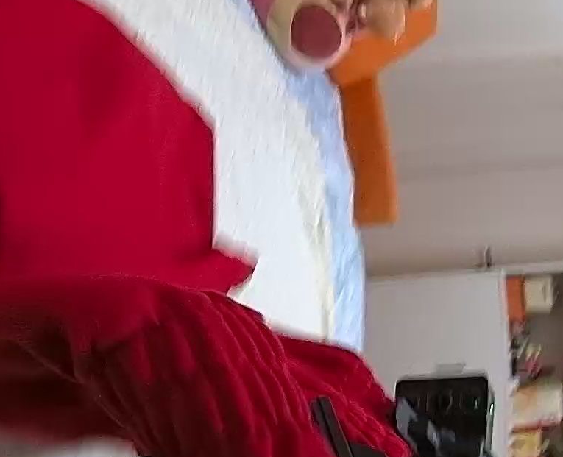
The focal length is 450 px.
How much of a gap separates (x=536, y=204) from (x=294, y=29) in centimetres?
217.5

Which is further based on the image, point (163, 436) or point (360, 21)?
point (360, 21)

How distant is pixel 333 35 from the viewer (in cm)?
88.2

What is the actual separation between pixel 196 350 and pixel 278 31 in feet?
2.780

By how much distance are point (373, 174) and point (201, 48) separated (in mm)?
869

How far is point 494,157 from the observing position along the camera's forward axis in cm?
251.9

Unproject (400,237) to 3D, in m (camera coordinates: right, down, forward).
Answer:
(0.697, 0.039, 2.589)

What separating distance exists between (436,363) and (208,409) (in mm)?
2170

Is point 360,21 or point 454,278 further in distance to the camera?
point 454,278

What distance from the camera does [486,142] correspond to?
2474 mm

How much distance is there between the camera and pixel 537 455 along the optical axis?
1722mm

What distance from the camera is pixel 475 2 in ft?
4.710

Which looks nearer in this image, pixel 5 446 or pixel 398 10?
pixel 5 446

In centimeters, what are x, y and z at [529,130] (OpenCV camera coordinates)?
(145.5, -62.4, 234.4)

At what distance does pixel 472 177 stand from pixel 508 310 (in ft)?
2.897

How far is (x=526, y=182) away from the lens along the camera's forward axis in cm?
246.8

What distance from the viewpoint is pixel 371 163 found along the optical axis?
1310 millimetres

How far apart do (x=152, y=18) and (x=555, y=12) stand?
1735 millimetres

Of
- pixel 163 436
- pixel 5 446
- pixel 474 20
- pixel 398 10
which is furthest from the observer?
pixel 474 20

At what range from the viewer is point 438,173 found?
264.0 centimetres

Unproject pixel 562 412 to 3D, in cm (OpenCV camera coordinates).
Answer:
(139.4, 82.1, 175.5)

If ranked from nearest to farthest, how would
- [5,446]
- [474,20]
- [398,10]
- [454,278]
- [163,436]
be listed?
1. [163,436]
2. [5,446]
3. [398,10]
4. [474,20]
5. [454,278]

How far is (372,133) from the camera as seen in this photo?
1.329 meters
